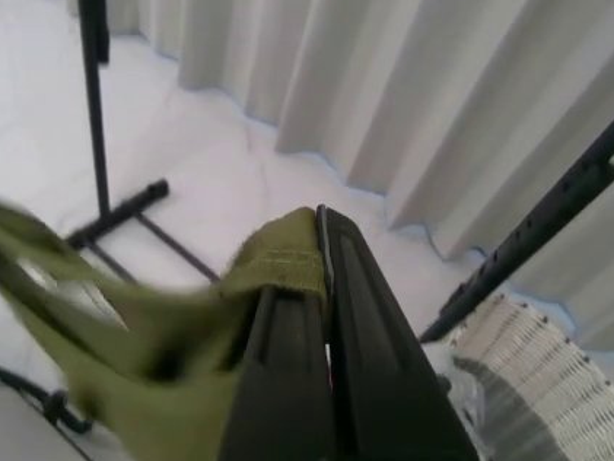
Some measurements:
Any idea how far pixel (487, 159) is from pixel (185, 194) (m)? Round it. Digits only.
0.78
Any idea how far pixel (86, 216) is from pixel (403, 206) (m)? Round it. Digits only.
0.84
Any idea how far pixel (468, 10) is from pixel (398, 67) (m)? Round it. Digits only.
0.19
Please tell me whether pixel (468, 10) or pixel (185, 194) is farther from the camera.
pixel (185, 194)
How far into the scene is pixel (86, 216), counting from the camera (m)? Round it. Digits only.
1.13
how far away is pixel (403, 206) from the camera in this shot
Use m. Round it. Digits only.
1.33
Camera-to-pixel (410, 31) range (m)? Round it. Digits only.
1.11
